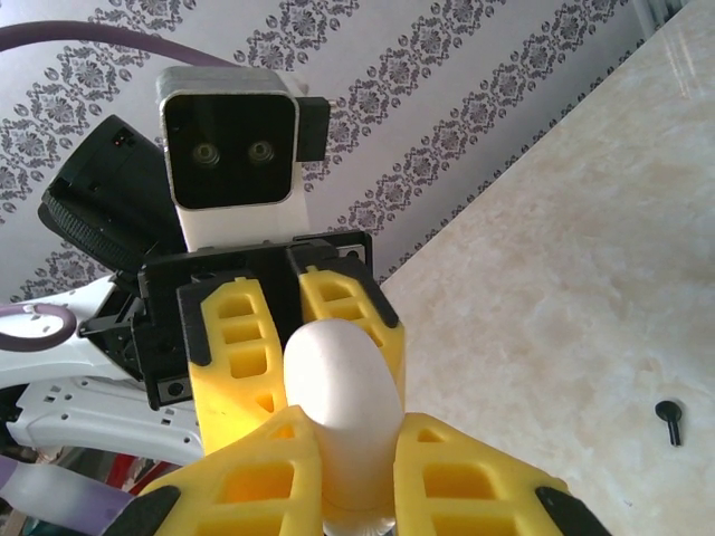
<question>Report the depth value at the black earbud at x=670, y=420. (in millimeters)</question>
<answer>321 mm</answer>
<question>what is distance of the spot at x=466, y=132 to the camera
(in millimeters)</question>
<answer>693 mm</answer>
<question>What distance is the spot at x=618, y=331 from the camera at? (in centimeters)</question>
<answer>39.7 cm</answer>
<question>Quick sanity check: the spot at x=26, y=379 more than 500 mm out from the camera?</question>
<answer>No</answer>
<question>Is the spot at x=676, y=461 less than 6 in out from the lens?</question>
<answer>No</answer>
